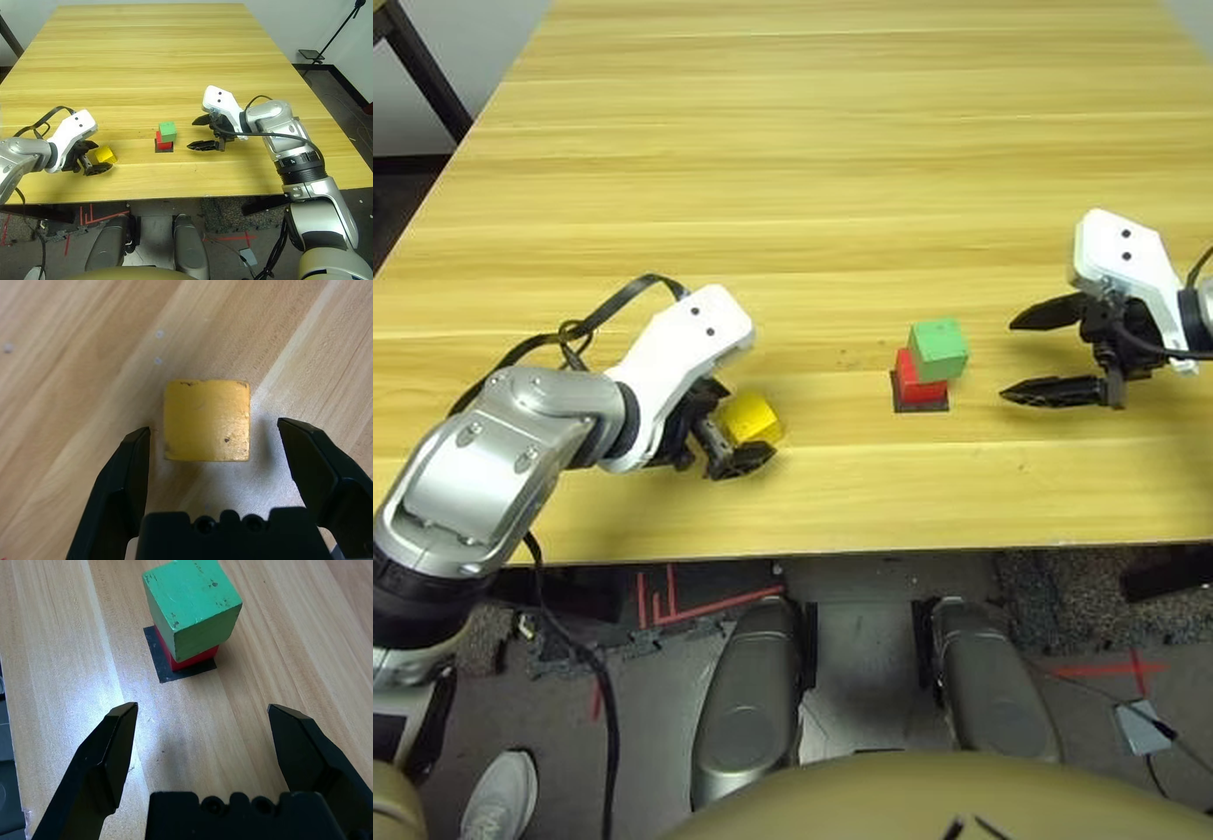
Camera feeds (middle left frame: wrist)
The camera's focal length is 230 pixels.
I'd like to know the distance between point 25,499 and point 77,304. Report lengths in millimeters. Just the number.
130
Which one is more in the foreground, point 32,502 or the small matte yellow cube @ 207,420?
small matte yellow cube @ 207,420
Now find how far point 208,367 is from the small matte yellow cube @ 207,420. Report lengths in millimeters. Just the number.
44
Can you estimate how far point 168,484 is from point 103,377 (millimeters)? Just the number.
79
distance camera point 77,304
Report lengths in millimeters. Just the number.
150
Camera-to-point 25,499 range (millimeters)? Just the number.
144
